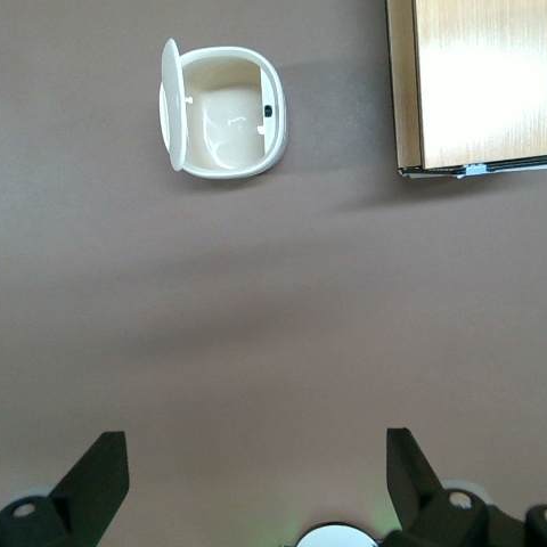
### To pick up the trash can near x=225, y=111, how wide is it across (inches)? Answer in a sentence.
The width across the trash can near x=225, y=111 works out to 5.2 inches.

